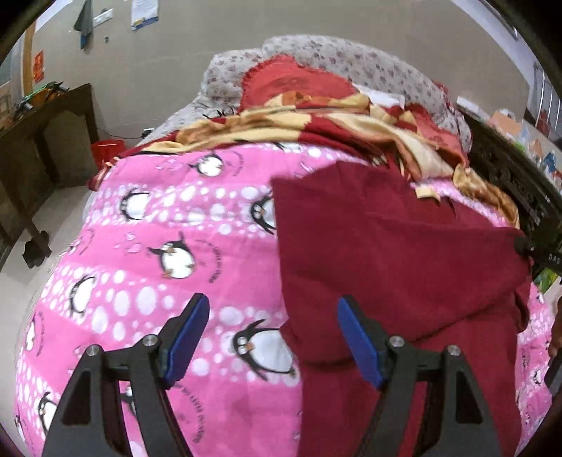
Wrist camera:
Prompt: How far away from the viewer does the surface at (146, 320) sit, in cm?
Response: 14.7 centimetres

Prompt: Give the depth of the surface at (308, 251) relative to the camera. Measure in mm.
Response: 180 millimetres

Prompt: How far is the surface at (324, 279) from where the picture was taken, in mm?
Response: 170 millimetres

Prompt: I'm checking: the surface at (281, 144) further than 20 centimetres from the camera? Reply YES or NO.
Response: YES

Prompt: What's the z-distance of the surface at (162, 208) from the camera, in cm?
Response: 22.7 centimetres

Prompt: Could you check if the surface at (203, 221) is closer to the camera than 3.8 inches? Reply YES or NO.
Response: NO

